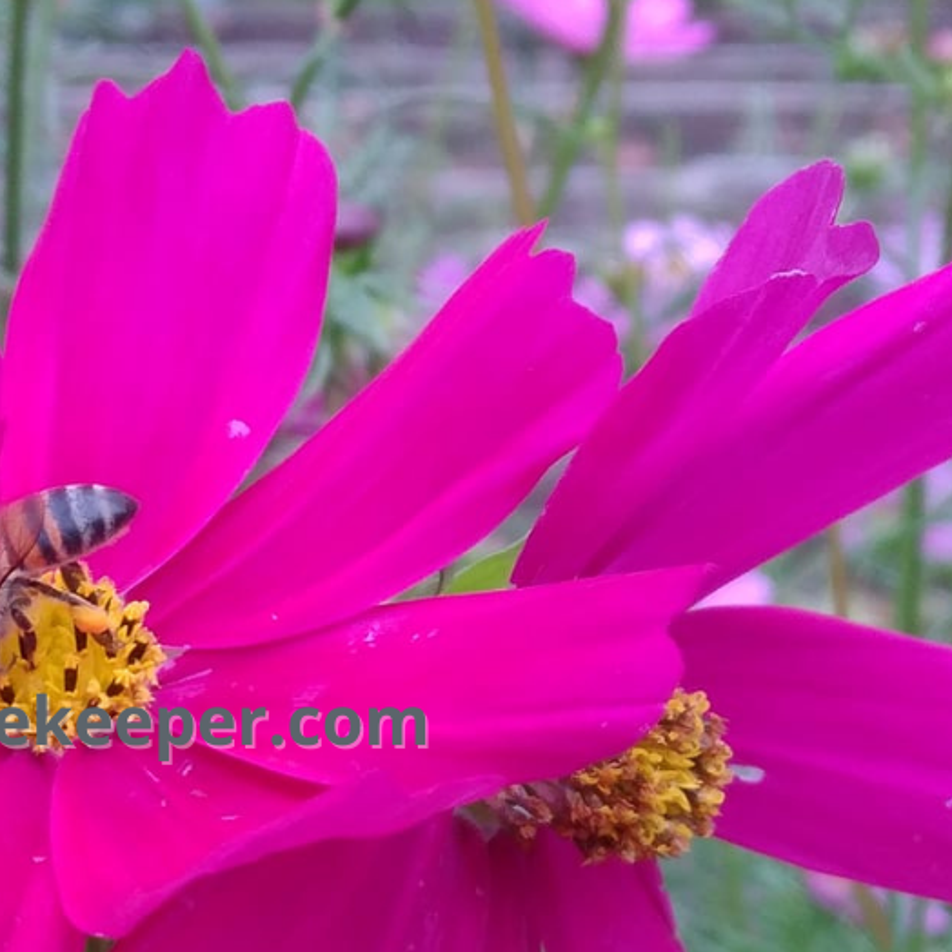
camera range to the honey bee at (13, 571) = 13.7 cm
the honey bee at (13, 571) ↔ the yellow pollen disc at (634, 791) distance = 3.9 cm
pixel (709, 429) distance from lens = 11.6 cm
distance pixel (709, 429) to pixel (49, 360) = 4.0 cm
the yellow pollen disc at (634, 791) depth estimate = 11.9 cm
pixel (271, 280) z-depth = 13.1 cm
Distance (pixel (271, 280), pixel (222, 389)) = 0.7 cm
estimated depth of pixel (222, 389) = 13.4 cm
